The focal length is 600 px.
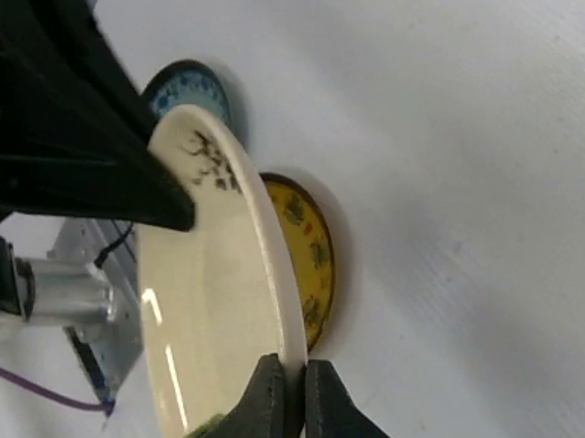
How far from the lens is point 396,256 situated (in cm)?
36.9

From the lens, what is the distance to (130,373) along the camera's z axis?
547mm

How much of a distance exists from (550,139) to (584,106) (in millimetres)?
22

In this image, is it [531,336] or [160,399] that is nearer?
[160,399]

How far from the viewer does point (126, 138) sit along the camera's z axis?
8.58 inches

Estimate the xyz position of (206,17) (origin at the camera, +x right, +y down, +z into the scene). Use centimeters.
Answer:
(-7.3, -17.0, 52.1)

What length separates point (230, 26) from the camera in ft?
1.64

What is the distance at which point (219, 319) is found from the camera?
0.22 metres

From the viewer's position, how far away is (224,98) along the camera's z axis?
0.48 metres

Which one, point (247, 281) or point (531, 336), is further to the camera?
point (531, 336)

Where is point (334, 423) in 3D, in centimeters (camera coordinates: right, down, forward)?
(0.7, 3.4, 9.5)

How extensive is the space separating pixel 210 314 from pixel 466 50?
8.89 inches

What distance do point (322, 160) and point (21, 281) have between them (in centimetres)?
28.9

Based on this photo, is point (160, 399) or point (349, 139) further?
point (349, 139)

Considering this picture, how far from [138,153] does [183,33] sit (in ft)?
1.16

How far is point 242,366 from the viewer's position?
0.686 ft

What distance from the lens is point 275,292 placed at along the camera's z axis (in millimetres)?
138

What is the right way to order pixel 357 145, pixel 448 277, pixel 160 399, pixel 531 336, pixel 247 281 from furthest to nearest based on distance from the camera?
pixel 357 145, pixel 448 277, pixel 531 336, pixel 160 399, pixel 247 281

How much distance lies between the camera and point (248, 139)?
18.54 inches

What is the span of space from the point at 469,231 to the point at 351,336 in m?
0.10

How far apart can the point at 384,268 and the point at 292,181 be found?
91 mm

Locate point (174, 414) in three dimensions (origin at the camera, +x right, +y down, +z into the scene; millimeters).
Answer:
(-49, 81, 239)

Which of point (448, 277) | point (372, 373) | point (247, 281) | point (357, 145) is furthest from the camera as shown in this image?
point (357, 145)
